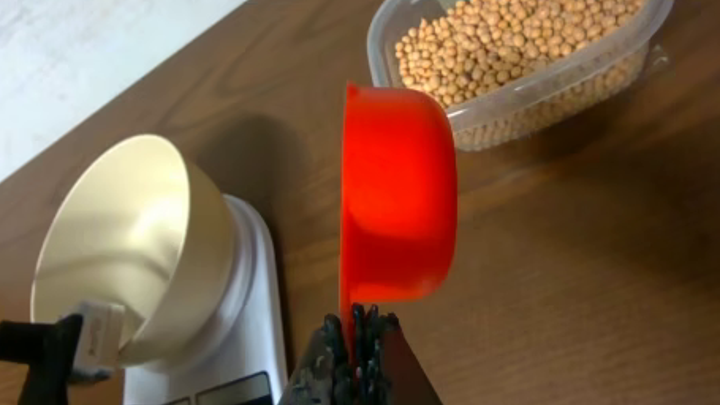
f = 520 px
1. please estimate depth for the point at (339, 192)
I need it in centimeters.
about 38.8 cm
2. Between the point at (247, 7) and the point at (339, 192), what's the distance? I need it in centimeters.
about 28.4 cm
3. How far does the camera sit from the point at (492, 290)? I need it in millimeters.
about 302 mm
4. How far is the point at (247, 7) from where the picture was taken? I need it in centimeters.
about 55.0 cm
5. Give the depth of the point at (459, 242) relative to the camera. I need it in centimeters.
about 32.2 cm
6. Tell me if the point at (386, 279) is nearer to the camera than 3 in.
nope
